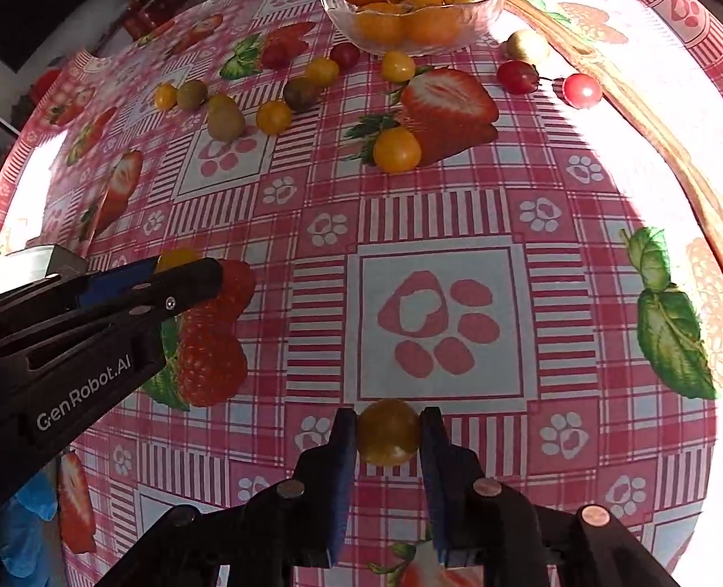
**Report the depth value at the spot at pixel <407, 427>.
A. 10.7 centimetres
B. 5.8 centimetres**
A. 10.7 centimetres

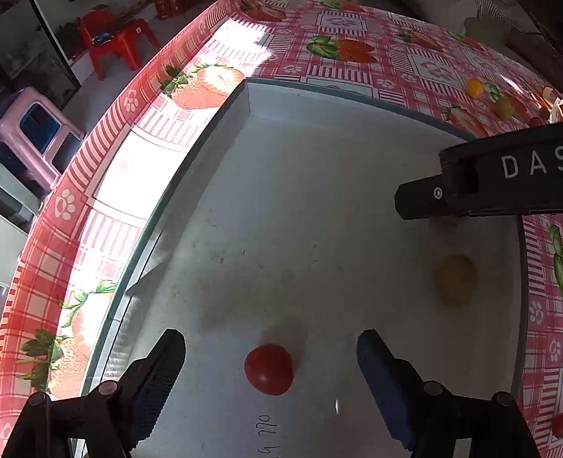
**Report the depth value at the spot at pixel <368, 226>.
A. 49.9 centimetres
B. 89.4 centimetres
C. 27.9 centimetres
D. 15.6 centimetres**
D. 15.6 centimetres

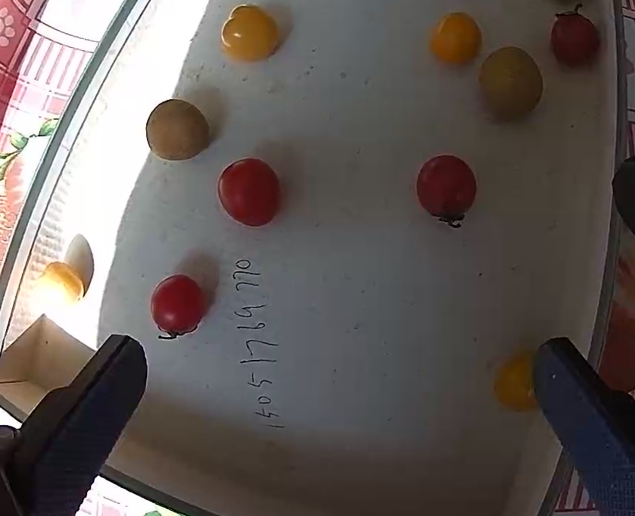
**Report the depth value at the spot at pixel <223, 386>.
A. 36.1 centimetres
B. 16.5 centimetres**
B. 16.5 centimetres

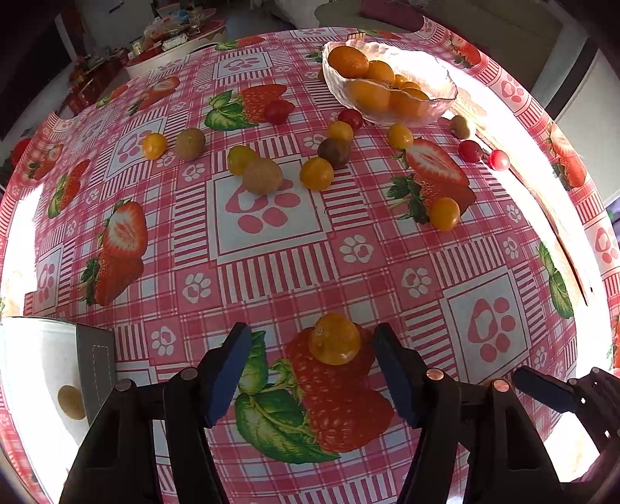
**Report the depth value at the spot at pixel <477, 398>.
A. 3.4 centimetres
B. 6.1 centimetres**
B. 6.1 centimetres

